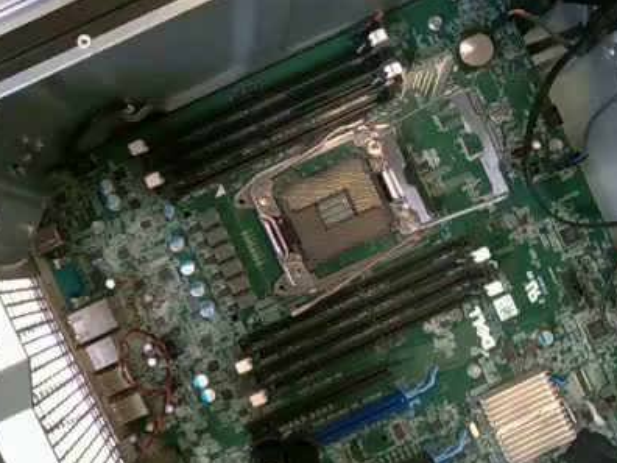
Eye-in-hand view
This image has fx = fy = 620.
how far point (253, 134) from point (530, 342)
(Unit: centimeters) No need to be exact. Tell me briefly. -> Measured in 3D, the distance from point (253, 134) to point (530, 342) is 20 centimeters.
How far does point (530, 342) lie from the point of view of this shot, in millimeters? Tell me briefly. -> The range from the camera to point (530, 342) is 376 millimeters.
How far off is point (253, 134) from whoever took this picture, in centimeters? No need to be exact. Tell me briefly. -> Point (253, 134) appears at a camera distance of 36 centimeters.
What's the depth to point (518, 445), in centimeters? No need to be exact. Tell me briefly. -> The distance between the lens and point (518, 445) is 36 centimeters.
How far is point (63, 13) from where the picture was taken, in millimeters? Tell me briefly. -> The distance between the lens and point (63, 13) is 206 millimeters.
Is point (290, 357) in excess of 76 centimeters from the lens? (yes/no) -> no
